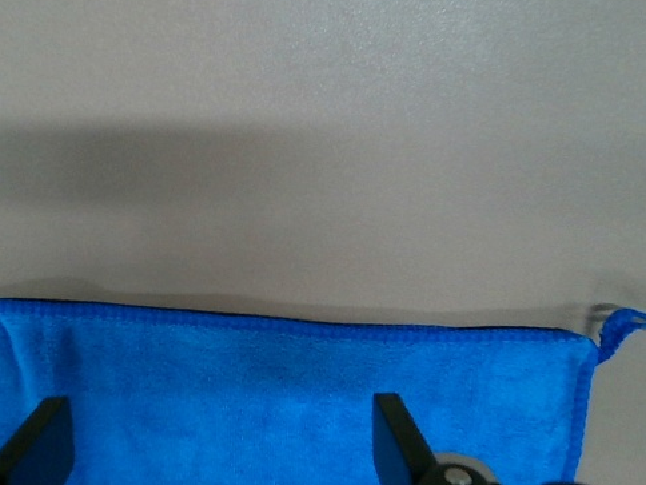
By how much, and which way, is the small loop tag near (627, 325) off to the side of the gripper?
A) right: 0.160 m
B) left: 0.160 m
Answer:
A)
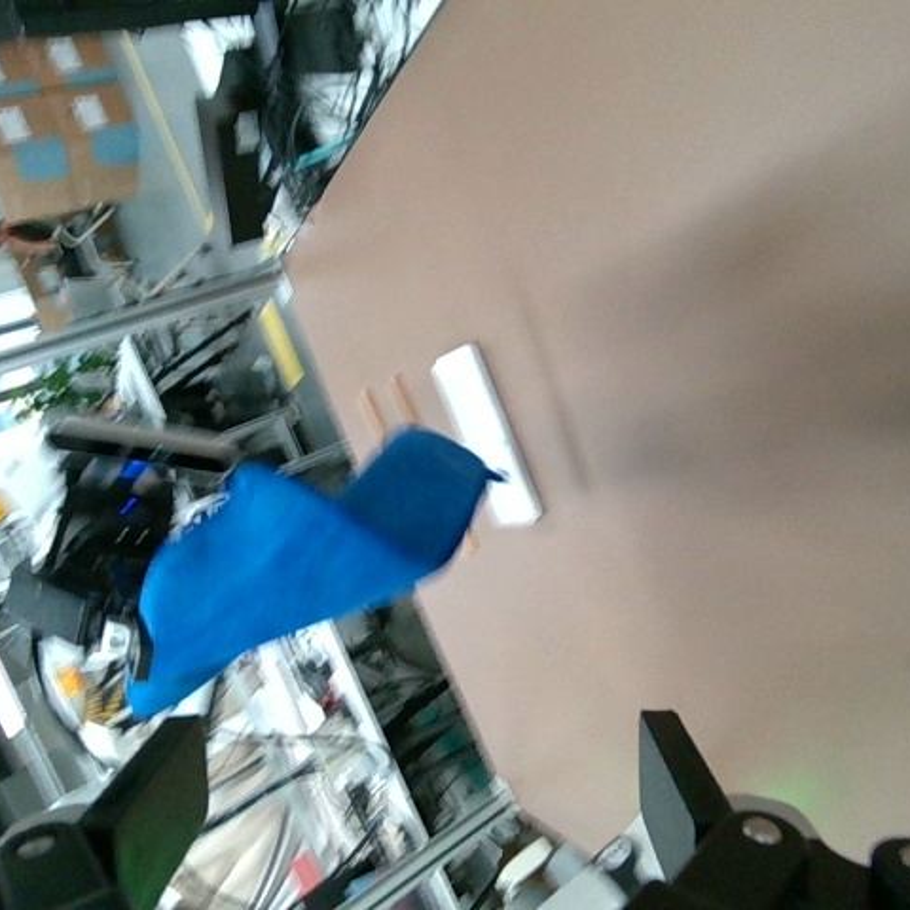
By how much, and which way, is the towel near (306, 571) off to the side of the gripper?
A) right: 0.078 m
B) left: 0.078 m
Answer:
B)
